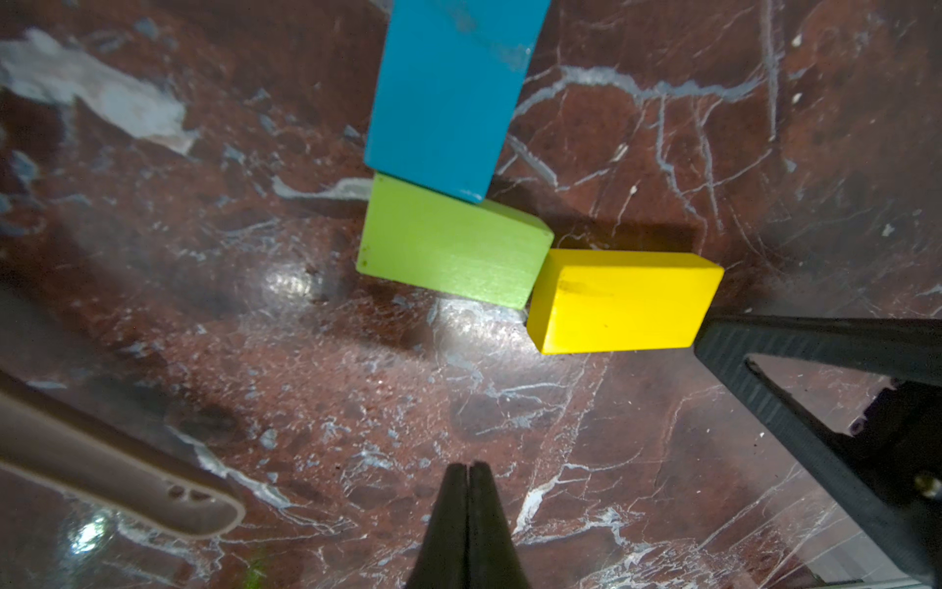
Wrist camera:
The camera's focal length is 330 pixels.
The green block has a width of 0.9 in.
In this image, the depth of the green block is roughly 3.4 in.
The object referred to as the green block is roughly 1.9 in long.
